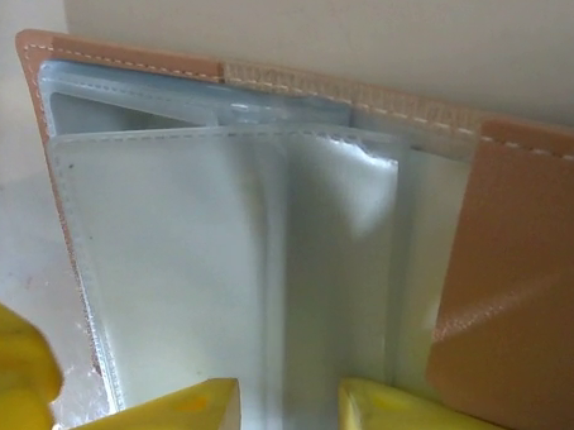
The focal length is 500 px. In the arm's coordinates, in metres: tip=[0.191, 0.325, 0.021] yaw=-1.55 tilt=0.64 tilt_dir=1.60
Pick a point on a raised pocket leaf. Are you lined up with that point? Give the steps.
Raised pocket leaf: pixel (277, 301)
Where the gripper would land if lowered vertically: (292, 401)
Gap right in the picture ≈ -0.004 m
Gap up in the picture ≈ 0.022 m
Picture right, in the arm's axes = (cos(yaw), sin(yaw)) = (cos(-1.55), sin(-1.55)) = (0.021, -1.000)
Picture up, in the arm's axes = (-sin(yaw), cos(yaw)) = (1.000, 0.021)
Move = gap right × picture right + gap up × picture up = -0.004 × (0.021, -1.000) + 0.022 × (1.000, 0.021) = (0.022, 0.004) m
Goal = tip + move = (0.191, 0.325) + (0.022, 0.004) = (0.213, 0.329) m
Distance to move = √(0.022² + 0.004²) = 0.022 m
Lined up (within 0.02 m)? 0.022 ≥ 0.02, so no
